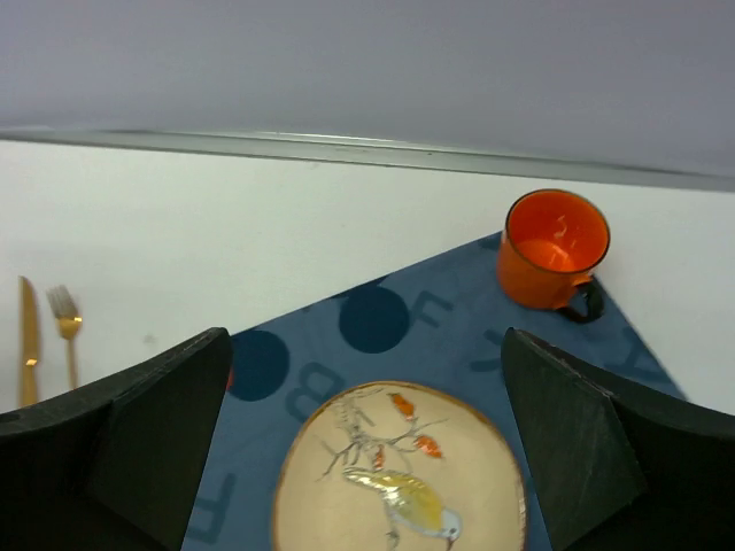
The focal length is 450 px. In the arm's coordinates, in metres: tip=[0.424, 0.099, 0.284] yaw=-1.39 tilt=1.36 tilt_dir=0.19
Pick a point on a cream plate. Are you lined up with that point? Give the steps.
Cream plate: pixel (396, 467)
Spot straight below the gripper: (391, 452)
Gap right in the picture ≈ 0.003 m
Gap up in the picture ≈ -0.012 m
Picture right, in the arm's axes = (cos(yaw), sin(yaw)) = (cos(-1.39), sin(-1.39)) = (0.180, -0.984)
Picture up, in the arm's axes = (-sin(yaw), cos(yaw)) = (0.984, 0.180)
Move = gap right × picture right + gap up × picture up = 0.003 × (0.180, -0.984) + (-0.012) × (0.984, 0.180) = (-0.011, -0.005) m
Goal = tip + move = (0.424, 0.099) + (-0.011, -0.005) = (0.413, 0.094) m
Distance to move = √((-0.011)² + (-0.005)²) = 0.012 m
Lined up (within 0.02 m)? 0.012 < 0.02, so yes
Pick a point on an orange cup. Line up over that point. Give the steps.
Orange cup: pixel (555, 241)
Spot straight below the gripper: (391, 452)
Gap right in the picture ≈ 0.167 m
Gap up in the picture ≈ 0.189 m
Picture right, in the arm's axes = (cos(yaw), sin(yaw)) = (cos(-1.39), sin(-1.39)) = (0.180, -0.984)
Picture up, in the arm's axes = (-sin(yaw), cos(yaw)) = (0.984, 0.180)
Move = gap right × picture right + gap up × picture up = 0.167 × (0.180, -0.984) + 0.189 × (0.984, 0.180) = (0.216, -0.130) m
Goal = tip + move = (0.424, 0.099) + (0.216, -0.130) = (0.640, -0.031) m
Distance to move = √(0.216² + (-0.130)²) = 0.252 m
Lined up to begin with (within 0.02 m)? 0.252 ≥ 0.02, so no
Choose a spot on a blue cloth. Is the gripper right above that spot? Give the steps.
Blue cloth: pixel (427, 324)
Spot straight below the gripper: (391, 452)
Gap right in the picture ≈ 0.038 m
Gap up in the picture ≈ 0.121 m
Picture right, in the arm's axes = (cos(yaw), sin(yaw)) = (cos(-1.39), sin(-1.39)) = (0.180, -0.984)
Picture up, in the arm's axes = (-sin(yaw), cos(yaw)) = (0.984, 0.180)
Move = gap right × picture right + gap up × picture up = 0.038 × (0.180, -0.984) + 0.121 × (0.984, 0.180) = (0.126, -0.016) m
Goal = tip + move = (0.424, 0.099) + (0.126, -0.016) = (0.550, 0.083) m
Distance to move = √(0.126² + (-0.016)²) = 0.127 m
Lined up (within 0.02 m)? 0.127 ≥ 0.02, so no
